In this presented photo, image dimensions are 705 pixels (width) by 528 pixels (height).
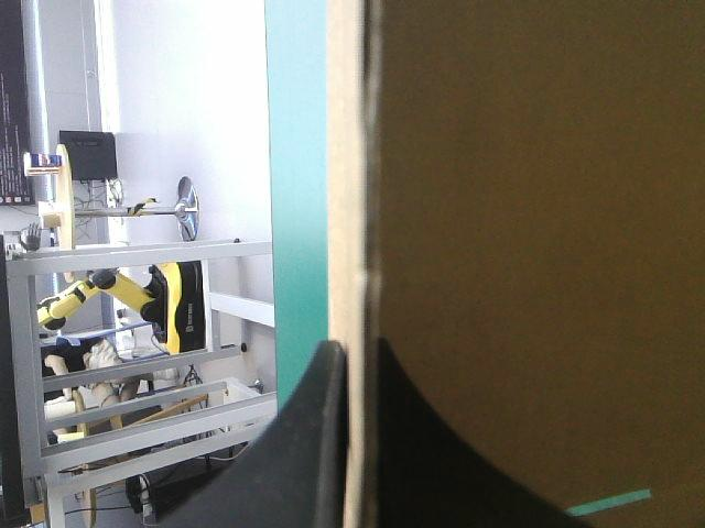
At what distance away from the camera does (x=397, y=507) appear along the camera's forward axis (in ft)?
0.20

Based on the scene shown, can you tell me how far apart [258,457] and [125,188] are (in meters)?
5.47

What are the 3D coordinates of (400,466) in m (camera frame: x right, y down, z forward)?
(0.007, 0.030, 0.071)

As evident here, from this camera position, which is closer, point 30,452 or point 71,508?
point 30,452

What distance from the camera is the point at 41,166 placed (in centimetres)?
381.4

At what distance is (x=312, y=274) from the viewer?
1.720 feet

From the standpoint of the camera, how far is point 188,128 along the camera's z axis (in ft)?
12.67

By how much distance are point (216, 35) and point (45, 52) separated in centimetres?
219.2

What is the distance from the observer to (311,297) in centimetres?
52.9

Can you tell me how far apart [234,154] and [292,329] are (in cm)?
283.0

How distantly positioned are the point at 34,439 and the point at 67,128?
11.917ft

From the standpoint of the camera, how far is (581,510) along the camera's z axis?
190 mm

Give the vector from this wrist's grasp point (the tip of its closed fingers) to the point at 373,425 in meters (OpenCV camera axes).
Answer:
(0.002, -0.002, -0.035)

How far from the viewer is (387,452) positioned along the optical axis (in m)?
0.07

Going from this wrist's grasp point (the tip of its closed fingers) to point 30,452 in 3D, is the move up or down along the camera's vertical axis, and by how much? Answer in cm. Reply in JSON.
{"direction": "down", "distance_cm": 70.3}

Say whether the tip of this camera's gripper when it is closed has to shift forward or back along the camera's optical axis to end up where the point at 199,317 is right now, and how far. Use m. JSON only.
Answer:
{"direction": "forward", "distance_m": 3.532}

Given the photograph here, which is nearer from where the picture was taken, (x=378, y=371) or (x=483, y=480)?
(x=483, y=480)

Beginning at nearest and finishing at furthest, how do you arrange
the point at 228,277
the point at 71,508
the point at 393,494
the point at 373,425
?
the point at 393,494, the point at 373,425, the point at 71,508, the point at 228,277

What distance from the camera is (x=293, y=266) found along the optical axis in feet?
1.84

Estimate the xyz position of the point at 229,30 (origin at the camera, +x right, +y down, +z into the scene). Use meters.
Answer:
(-0.693, -1.213, 3.205)

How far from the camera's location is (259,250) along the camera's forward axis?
3.01 m

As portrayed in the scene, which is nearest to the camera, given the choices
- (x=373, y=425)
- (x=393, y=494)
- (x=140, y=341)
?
(x=393, y=494)

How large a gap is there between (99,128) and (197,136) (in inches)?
68.23

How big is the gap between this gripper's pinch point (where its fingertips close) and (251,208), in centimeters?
304.3

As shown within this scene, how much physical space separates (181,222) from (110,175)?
57.82 inches

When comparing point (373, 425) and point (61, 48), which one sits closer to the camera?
point (373, 425)

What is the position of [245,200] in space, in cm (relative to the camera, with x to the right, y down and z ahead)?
(-60.3, -21.3, 318.3)
